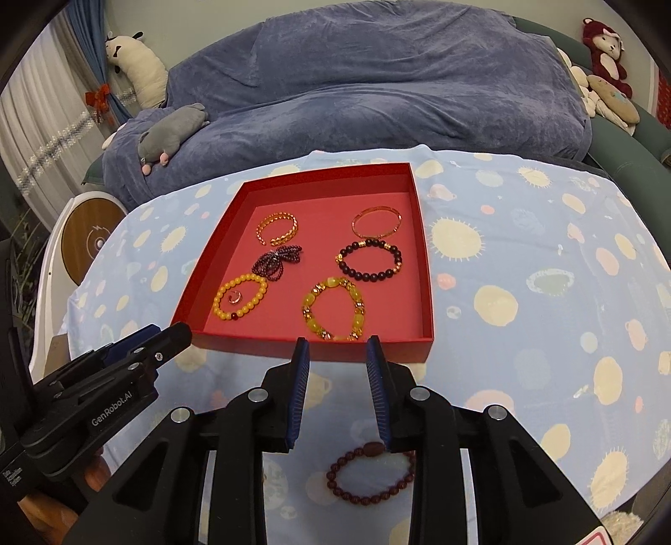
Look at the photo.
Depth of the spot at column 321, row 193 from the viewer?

approximately 35.4 centimetres

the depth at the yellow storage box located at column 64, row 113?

not in this picture

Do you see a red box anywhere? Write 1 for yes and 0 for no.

1

